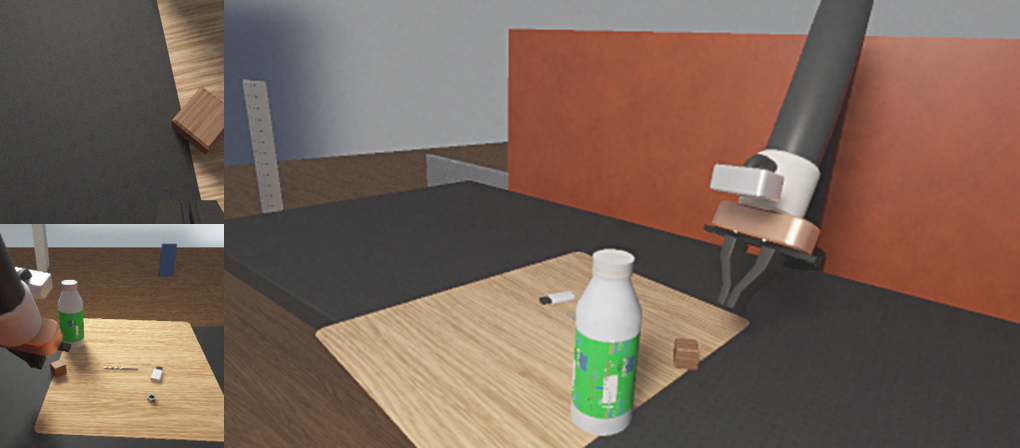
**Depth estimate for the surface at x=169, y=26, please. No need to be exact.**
About 0.18 metres.

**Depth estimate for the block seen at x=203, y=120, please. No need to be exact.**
About 0.14 metres.

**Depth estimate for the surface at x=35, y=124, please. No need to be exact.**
About 0.18 metres.

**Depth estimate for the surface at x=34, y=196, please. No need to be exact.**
About 0.17 metres.

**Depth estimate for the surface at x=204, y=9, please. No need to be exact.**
About 0.18 metres.

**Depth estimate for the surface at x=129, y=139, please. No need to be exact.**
About 0.17 metres.

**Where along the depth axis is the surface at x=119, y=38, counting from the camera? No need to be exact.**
About 0.19 metres.

